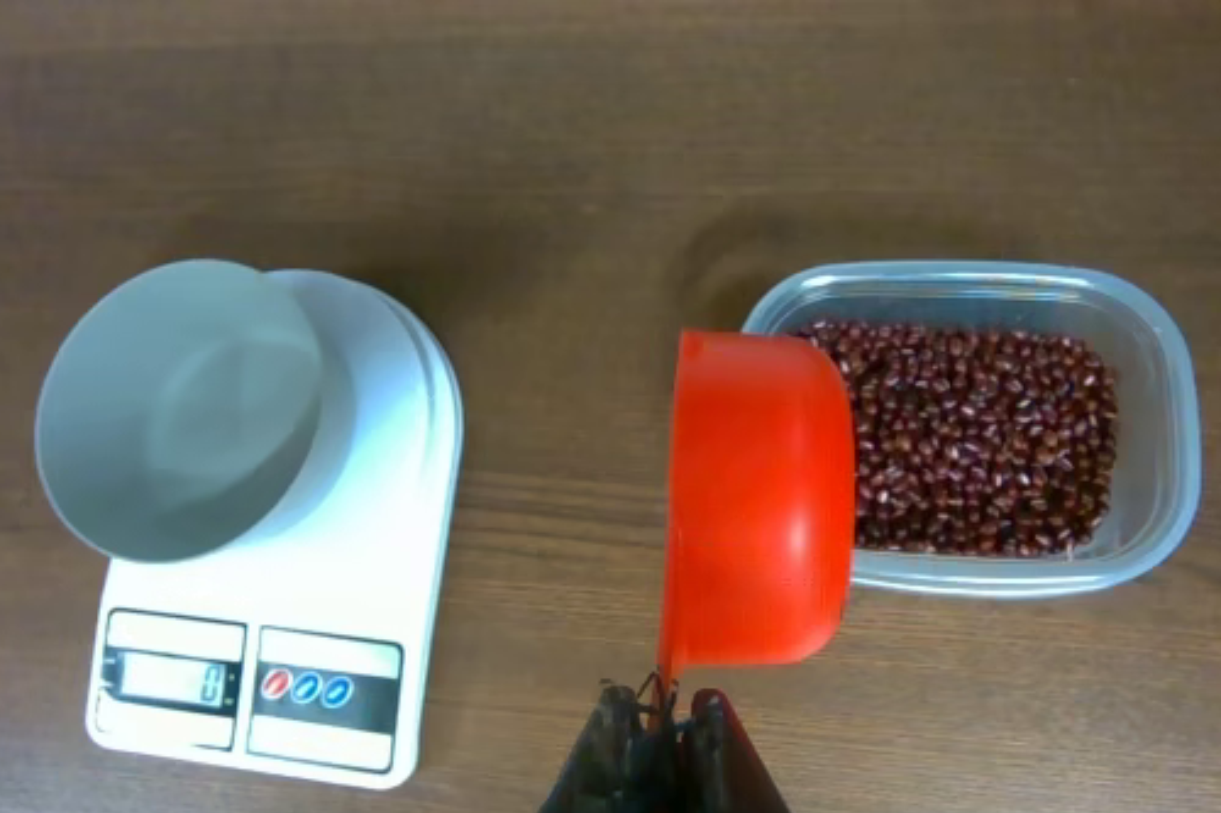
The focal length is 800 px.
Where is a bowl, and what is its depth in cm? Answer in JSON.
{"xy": [174, 401], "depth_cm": 35.0}
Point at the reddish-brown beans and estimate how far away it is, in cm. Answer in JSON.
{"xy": [975, 440], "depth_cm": 30.0}
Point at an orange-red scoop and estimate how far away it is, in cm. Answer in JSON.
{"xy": [755, 499], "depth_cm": 9.4}
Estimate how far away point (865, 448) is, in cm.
30.3
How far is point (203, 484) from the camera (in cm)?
33.9
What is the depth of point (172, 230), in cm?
42.0
